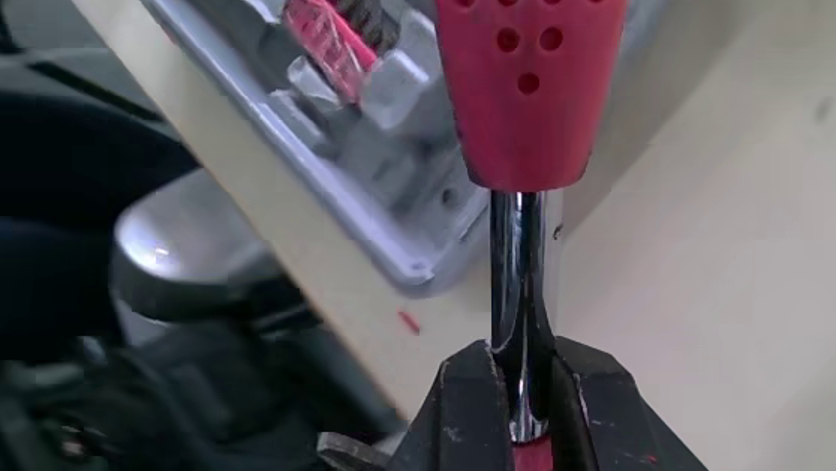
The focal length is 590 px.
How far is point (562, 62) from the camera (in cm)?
6.9
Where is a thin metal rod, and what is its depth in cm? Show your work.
Position in the image: (522, 338)
Edges: (520, 193), (524, 441)
Apparent span = √((524 − 520)² + (441 − 193)²) = 248 px
Physical span ≈ 3.9 cm
Depth = focal length × physical span ÷ apparent span = 590 × 3.9 ÷ 248 = 9.3 cm
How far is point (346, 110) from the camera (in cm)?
19.9
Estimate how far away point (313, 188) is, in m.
0.202
